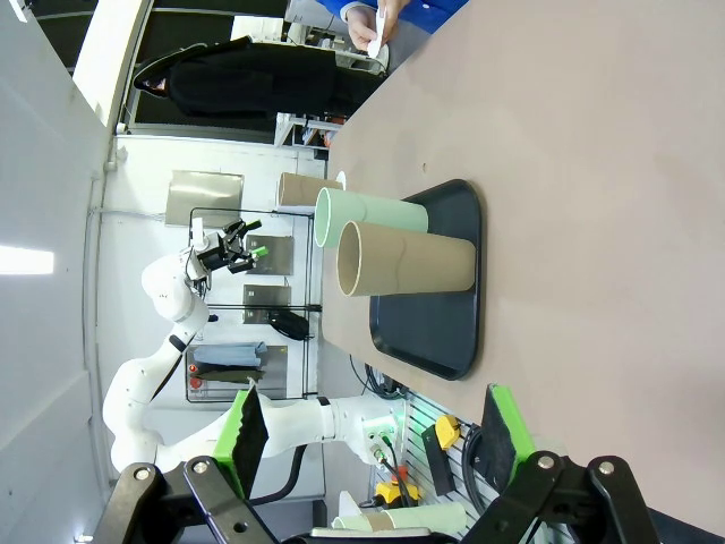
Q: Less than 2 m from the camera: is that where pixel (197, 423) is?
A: nope
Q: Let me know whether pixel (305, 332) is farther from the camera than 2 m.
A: yep
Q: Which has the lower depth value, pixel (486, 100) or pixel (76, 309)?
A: pixel (486, 100)
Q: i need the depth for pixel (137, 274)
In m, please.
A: ~3.80 m
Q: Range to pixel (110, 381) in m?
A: ~3.71 m
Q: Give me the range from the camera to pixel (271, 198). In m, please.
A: ~4.23 m
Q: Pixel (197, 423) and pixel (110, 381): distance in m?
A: ~1.06 m
